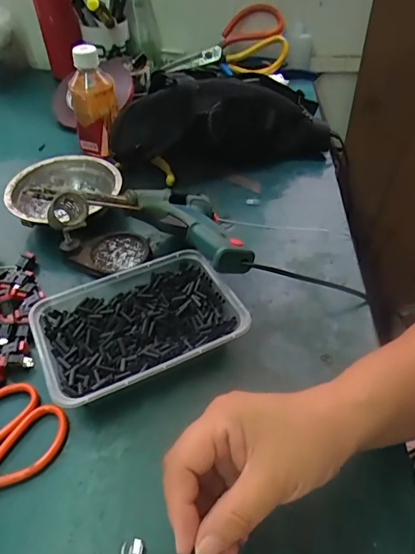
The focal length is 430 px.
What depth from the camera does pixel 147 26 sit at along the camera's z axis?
2.364 feet

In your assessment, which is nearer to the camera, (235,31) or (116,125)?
(116,125)

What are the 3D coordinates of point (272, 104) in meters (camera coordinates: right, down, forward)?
(0.079, -0.208, 0.525)

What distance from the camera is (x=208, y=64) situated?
72.4cm

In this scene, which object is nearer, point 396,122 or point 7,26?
point 7,26

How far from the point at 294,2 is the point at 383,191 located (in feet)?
1.277

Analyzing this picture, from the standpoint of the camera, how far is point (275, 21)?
2.096 ft

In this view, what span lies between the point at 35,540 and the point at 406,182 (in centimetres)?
82.7

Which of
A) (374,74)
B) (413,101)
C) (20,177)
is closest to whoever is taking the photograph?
(20,177)

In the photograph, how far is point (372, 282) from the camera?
1027mm

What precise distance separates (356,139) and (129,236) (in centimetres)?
65.2

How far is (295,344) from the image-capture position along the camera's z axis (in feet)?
1.259

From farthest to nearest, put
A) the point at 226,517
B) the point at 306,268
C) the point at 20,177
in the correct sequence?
the point at 20,177, the point at 306,268, the point at 226,517

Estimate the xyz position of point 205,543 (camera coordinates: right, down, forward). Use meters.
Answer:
(-0.001, 0.131, 0.214)

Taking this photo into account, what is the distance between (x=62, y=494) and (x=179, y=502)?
0.418 ft

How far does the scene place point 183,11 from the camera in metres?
0.771

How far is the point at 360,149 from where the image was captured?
97.0 cm

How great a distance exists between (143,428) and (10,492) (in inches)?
3.90

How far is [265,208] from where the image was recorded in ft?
1.689

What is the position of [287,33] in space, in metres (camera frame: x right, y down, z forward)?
(0.120, -0.366, 0.654)

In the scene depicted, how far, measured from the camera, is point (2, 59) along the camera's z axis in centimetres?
73.9
